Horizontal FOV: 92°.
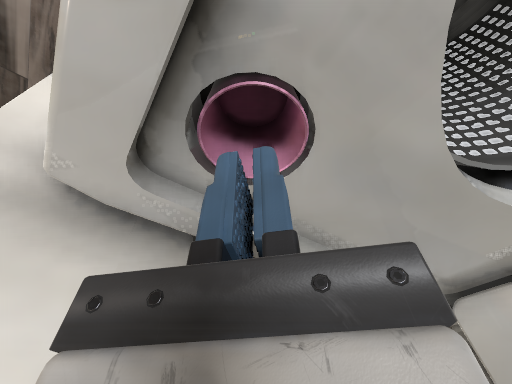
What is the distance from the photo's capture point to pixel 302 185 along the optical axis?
7.17 inches

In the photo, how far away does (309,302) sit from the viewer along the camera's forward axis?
0.057m

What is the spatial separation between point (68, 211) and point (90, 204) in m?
0.015

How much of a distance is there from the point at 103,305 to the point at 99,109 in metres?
0.098

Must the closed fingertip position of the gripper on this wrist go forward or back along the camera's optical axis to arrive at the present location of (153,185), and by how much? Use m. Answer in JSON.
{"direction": "forward", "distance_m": 0.034}

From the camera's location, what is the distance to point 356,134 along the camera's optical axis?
5.97 inches

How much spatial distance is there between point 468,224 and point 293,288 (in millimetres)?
241

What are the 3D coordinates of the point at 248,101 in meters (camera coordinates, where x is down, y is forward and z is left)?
(-0.073, 0.197, 0.006)

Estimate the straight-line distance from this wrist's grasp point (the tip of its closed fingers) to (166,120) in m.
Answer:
0.062

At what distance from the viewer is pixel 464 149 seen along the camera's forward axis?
1.092 feet

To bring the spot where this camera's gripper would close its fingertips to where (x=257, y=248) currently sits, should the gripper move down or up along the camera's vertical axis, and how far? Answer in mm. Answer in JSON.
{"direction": "down", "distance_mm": 27}

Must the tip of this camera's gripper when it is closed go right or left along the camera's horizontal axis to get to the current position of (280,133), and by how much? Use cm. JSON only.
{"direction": "right", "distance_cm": 2.1}

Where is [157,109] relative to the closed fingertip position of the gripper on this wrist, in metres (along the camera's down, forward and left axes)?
(-0.039, 0.007, 0.054)

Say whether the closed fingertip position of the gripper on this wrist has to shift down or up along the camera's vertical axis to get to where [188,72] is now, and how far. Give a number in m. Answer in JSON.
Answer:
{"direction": "up", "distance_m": 0.053}

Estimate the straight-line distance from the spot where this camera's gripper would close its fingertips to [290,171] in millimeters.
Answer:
51

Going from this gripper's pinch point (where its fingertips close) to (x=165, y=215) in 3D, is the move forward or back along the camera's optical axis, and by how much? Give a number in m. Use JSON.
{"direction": "forward", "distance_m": 0.045}

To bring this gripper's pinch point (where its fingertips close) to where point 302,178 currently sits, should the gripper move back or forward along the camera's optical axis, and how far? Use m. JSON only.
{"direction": "forward", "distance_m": 0.046}

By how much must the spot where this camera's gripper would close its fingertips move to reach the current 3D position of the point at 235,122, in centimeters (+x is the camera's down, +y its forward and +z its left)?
(-5.2, 7.9, 1.6)

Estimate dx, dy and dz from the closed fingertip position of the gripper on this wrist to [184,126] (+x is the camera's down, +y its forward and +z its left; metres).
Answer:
(-0.031, 0.015, 0.041)

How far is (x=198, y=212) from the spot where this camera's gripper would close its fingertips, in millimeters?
62
